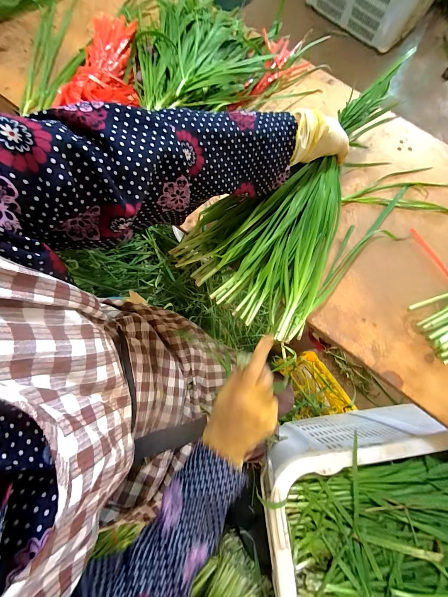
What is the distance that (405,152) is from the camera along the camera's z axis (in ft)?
1.531

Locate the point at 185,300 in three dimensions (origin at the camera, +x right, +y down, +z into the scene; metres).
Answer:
(-0.145, 0.009, 0.900)

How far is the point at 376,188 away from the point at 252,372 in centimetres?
41.1

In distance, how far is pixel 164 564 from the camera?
24.3 cm

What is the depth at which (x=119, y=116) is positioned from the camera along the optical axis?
0.620 ft

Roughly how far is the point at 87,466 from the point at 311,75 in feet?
2.387

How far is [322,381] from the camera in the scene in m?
0.782

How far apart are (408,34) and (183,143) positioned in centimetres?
224.4

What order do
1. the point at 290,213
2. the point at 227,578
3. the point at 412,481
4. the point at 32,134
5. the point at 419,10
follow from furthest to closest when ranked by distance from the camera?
the point at 419,10, the point at 227,578, the point at 412,481, the point at 290,213, the point at 32,134

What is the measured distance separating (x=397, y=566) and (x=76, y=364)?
1.830ft

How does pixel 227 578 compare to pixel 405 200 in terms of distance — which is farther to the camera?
pixel 227 578

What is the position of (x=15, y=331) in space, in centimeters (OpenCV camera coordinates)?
(-13.5, 2.1, 15.6)

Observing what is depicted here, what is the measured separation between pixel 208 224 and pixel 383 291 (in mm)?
312

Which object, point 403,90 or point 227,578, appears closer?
point 227,578

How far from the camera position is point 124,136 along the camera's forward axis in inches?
7.41

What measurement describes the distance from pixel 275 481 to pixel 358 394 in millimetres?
730

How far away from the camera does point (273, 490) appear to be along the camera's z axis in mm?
387

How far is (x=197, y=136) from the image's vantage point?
23.0cm

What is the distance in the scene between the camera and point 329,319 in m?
0.384

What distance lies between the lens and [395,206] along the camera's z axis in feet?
1.415

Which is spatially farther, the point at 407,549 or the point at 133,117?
the point at 407,549

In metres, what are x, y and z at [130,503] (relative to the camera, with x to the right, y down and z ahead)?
(-0.134, 0.291, 0.342)

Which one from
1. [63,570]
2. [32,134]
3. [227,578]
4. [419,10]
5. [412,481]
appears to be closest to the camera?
[32,134]
